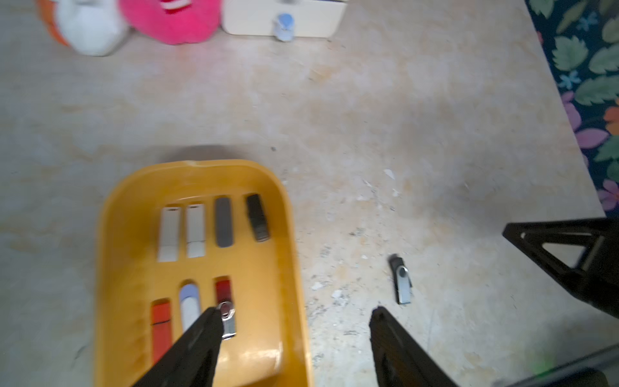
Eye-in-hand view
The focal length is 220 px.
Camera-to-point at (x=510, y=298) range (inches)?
Around 12.8in
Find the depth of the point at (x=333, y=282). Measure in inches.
Around 10.8in
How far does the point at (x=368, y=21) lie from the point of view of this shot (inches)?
Around 15.5in
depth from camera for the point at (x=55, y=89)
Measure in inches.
Around 10.1in
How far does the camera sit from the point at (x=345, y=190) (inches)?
Around 12.1in
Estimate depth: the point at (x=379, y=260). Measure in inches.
Around 11.6in
